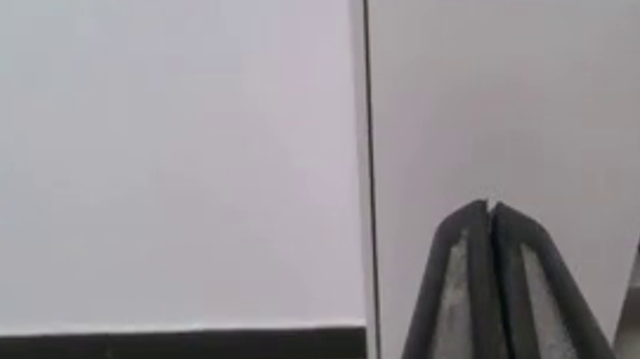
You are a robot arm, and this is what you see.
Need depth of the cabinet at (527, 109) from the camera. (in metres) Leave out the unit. 0.62
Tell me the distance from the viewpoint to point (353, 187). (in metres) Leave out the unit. 1.05
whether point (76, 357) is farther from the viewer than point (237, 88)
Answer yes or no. yes
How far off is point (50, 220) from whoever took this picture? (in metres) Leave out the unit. 1.11
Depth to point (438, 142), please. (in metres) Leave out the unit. 0.64
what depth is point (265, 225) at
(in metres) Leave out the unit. 1.10
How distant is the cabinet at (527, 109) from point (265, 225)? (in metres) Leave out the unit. 0.55
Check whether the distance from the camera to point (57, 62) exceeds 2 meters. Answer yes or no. no
